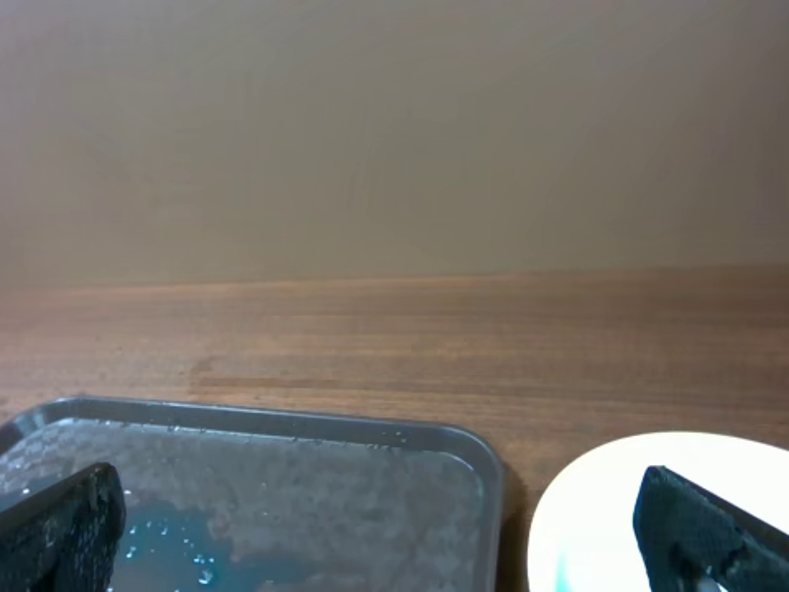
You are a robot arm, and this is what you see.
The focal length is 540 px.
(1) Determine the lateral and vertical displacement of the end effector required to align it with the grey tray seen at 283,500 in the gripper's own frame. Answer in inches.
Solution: 2.5 inches to the left, then 7.5 inches down
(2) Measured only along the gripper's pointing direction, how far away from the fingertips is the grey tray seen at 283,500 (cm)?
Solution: 18.2 centimetres
